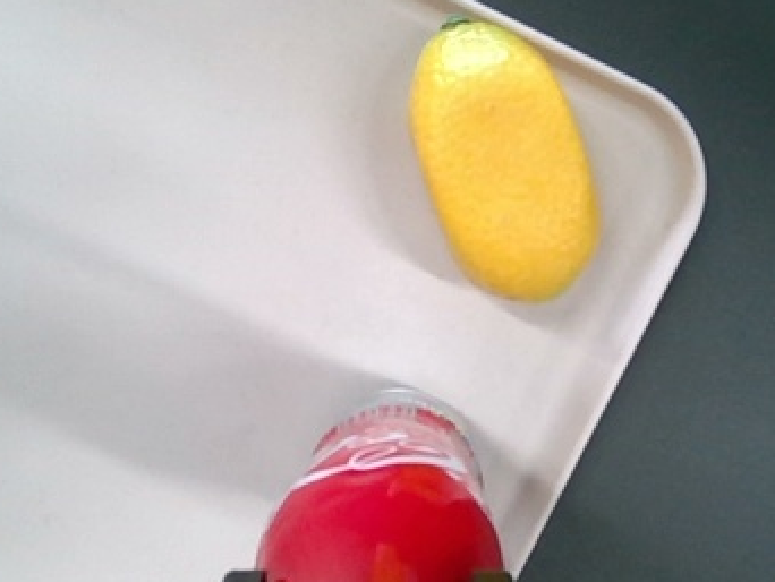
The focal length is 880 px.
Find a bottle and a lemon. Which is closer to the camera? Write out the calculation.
Bottle: pixel (372, 549), depth ≈ 14.2 cm
Lemon: pixel (495, 130), depth ≈ 24.0 cm
Compare the depths: 14.2 < 24.0
Closer to the camera: bottle
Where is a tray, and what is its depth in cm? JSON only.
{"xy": [55, 227], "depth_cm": 29.0}
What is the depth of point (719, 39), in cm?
28.2
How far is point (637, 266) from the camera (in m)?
0.291
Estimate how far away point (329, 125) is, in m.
0.286
